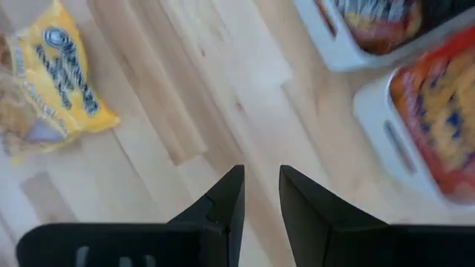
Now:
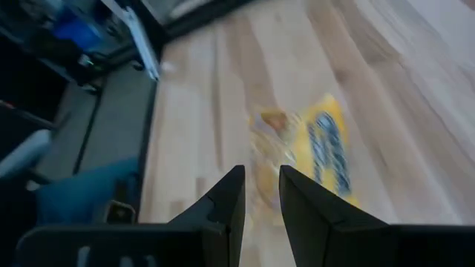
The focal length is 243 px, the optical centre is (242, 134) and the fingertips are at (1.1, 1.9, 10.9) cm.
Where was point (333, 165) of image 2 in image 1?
[76, 85]
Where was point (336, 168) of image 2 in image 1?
[79, 87]
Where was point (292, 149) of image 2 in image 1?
[30, 81]
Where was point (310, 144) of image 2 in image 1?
[47, 71]
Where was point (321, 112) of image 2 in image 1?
[48, 27]
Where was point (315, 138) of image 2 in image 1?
[47, 62]
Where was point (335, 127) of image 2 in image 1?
[69, 40]
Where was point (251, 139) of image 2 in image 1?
out of view
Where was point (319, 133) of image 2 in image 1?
[51, 53]
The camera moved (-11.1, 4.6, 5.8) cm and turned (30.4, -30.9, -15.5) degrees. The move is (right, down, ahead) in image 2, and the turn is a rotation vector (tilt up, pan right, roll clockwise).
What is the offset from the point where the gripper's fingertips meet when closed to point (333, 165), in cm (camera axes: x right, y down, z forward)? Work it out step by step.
Same point in image 1: (76, 85)
Lens distortion: small
With the camera's turn undone = (76, 85) rotated by (-30.4, 30.9, 15.5) degrees = (227, 196)
Shift in x = 227 - 333 = -106 px
Pixels from centre = 227 - 242 = -15 px
Depth = (focal length * move right - pixels from centre * move ahead) / shift = (243 * (-11.1) - (-15) * 5.8) / (-106) = (-2697.3 - (-87)) / (-106) = -2610.3 / (-106) = 24.6 cm
Right of the camera = (x - centre x) * depth / focal length = (333 - 242) * 24.6 / 243 = 9.2 cm
Down from the camera = (y - centre y) * depth / focal length = (165 - 134) * 24.6 / 243 = 3.1 cm
Offset = (right, down, depth) - fingertips = (9.2, 3.1, 24.6) - (1.1, 1.9, 10.9) = (8.1, 1.2, 13.7) cm
Is that point where the fingertips would close? no
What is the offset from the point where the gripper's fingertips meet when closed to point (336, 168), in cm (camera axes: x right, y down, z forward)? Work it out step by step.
Same point in image 1: (79, 87)
Lens distortion: small
With the camera's turn undone = (79, 87) rotated by (-30.4, 30.9, 15.5) degrees = (228, 198)
Shift in x = 228 - 336 = -108 px
Pixels from centre = 228 - 242 = -14 px
Depth = (focal length * move right - pixels from centre * move ahead) / shift = (243 * (-11.1) - (-14) * 5.8) / (-108) = (-2697.3 - (-81.2)) / (-108) = -2616.1 / (-108) = 24.2 cm
Right of the camera = (x - centre x) * depth / focal length = (336 - 242) * 24.2 / 243 = 9.4 cm
Down from the camera = (y - centre y) * depth / focal length = (168 - 134) * 24.2 / 243 = 3.4 cm
Offset = (right, down, depth) - fingertips = (9.4, 3.4, 24.2) - (1.1, 1.9, 10.9) = (8.3, 1.5, 13.3) cm
Is that point where the fingertips would close? no
